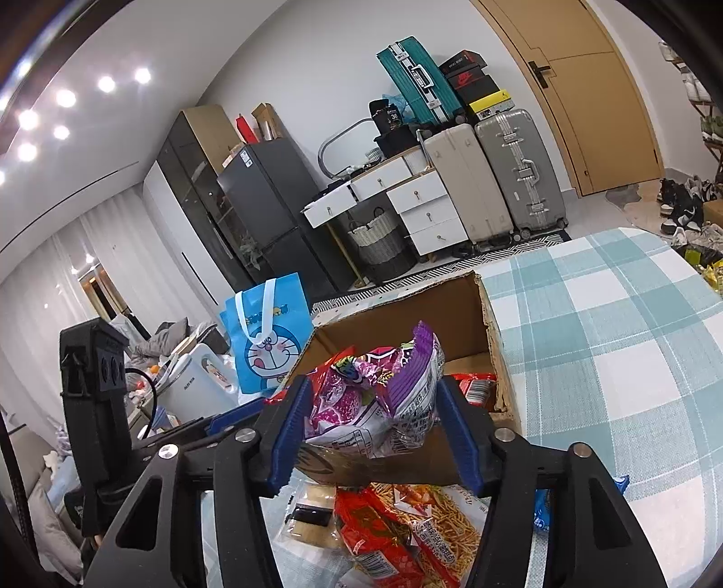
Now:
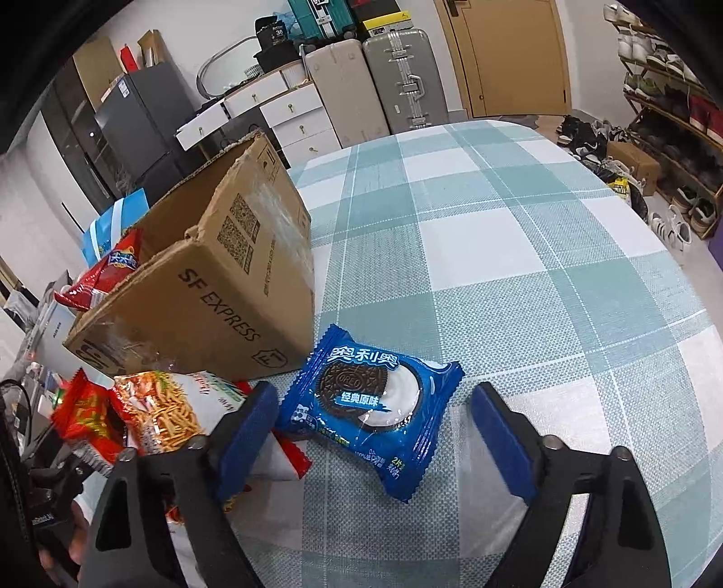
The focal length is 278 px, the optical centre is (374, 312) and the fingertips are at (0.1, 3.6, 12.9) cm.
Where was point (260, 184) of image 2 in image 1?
[497, 333]
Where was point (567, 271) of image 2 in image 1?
[694, 395]
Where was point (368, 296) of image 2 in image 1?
[563, 424]
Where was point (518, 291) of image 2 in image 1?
[663, 416]
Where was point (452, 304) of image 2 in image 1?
[622, 430]
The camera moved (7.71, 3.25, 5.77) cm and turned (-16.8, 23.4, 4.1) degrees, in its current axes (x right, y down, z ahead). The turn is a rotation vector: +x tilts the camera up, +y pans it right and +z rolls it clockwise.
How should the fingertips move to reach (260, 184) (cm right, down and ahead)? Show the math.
Same point in image 1: (497, 333)
Lens distortion: too large to triangulate
Depth ~ 14.7 cm
Right of the camera ~ -7.0 cm
Down from the camera ~ -7.8 cm
Offset = (right, down, depth) - fingertips = (-7.0, -7.8, 14.7) - (0.1, 3.6, 12.9) = (-7.1, -11.4, 1.8) cm
Would closing now pinch that exact spot? no
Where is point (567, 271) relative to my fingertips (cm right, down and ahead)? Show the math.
Same point in image 1: (694, 395)
Lens distortion: too large to triangulate
Depth ~ 14.6 cm
Right of the camera ~ 12.4 cm
Down from the camera ~ -2.6 cm
Offset = (right, down, depth) - fingertips = (12.4, -2.6, 14.6) - (0.1, 3.6, 12.9) = (12.3, -6.2, 1.7) cm
Would closing now pinch that exact spot? no
